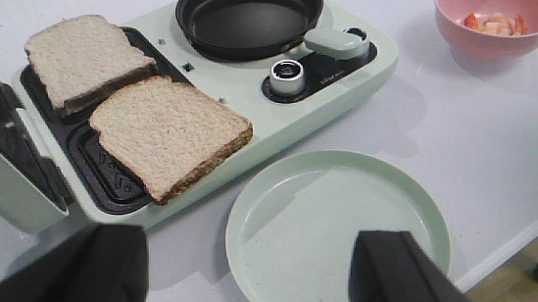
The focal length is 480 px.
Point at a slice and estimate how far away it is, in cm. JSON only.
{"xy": [169, 131], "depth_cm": 42.9}
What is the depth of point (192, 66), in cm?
50.6
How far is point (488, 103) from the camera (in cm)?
51.7
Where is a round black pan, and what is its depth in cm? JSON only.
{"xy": [245, 12], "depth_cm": 57.4}
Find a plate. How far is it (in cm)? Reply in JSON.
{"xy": [297, 218], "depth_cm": 43.5}
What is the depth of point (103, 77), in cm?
48.1
